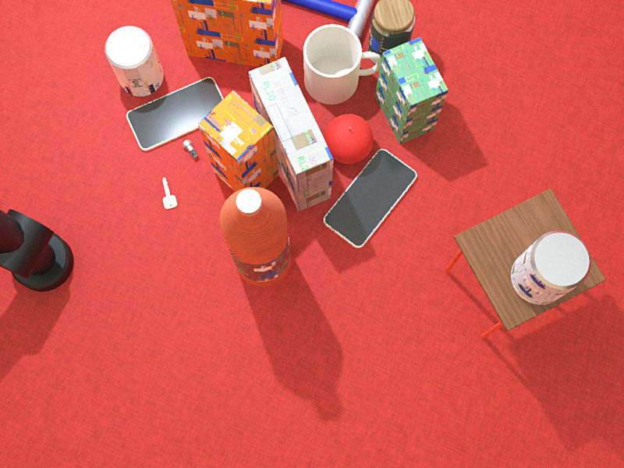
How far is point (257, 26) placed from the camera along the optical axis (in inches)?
49.55

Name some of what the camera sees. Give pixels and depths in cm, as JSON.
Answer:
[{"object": "bottle", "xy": [257, 235], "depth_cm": 105.0}, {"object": "box", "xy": [410, 90], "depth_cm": 121.4}]

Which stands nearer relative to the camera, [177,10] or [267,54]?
[177,10]

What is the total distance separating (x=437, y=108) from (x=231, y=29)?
1.124 feet

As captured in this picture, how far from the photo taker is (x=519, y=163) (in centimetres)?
134.9

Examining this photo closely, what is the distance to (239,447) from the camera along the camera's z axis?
1.232 metres

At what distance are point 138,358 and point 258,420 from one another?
20.8cm

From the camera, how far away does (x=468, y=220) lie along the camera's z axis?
52.13 inches

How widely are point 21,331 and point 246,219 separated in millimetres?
475

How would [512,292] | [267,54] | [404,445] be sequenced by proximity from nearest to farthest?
[512,292], [404,445], [267,54]

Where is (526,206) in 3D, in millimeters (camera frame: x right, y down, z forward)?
(293, -38, 1128)

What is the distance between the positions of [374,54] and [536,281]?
1.595 ft

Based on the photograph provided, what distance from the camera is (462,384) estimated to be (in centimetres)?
125.6

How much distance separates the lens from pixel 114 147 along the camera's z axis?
4.450 feet

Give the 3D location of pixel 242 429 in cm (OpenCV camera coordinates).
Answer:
(-10.4, 29.4, 123.9)

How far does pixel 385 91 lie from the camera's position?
1.304 meters

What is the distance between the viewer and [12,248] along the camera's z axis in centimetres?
114.5

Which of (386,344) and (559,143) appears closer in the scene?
(386,344)
